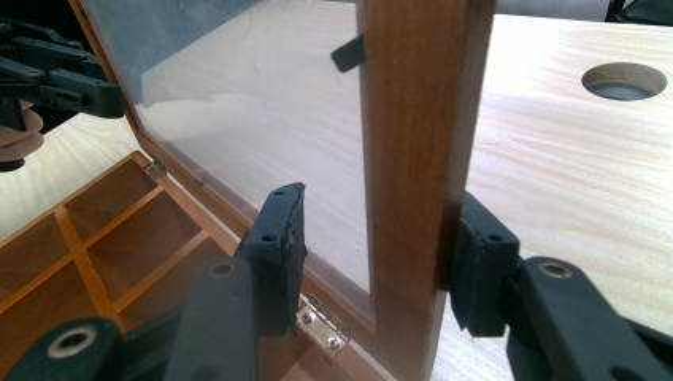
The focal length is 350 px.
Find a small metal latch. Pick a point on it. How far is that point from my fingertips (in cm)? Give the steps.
Where the fingertips would meet: pixel (363, 210), depth ~ 11.2 cm
Small metal latch: pixel (321, 324), depth ~ 12.6 cm
Ahead = object depth - fingertip depth = 12.6 - 11.2 = 1.4 cm
Right of the fingertips ~ -1.4 cm
Down from the fingertips ~ 4.3 cm
Distance = sqrt(ahead**2 + right**2 + down**2) = sqrt(1.4**2 + (-1.4)**2 + 4.3**2) = 4.7 cm
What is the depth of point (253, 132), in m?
0.109
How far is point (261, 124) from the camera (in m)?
0.099
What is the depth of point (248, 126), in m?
0.110
